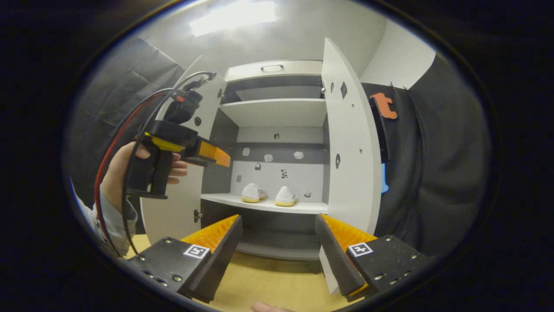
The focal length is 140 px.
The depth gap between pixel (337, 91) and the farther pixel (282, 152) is forty-three centimetres.
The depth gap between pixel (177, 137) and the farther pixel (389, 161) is fifty-two centimetres.
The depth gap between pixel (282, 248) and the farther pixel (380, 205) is twenty-five centimetres.
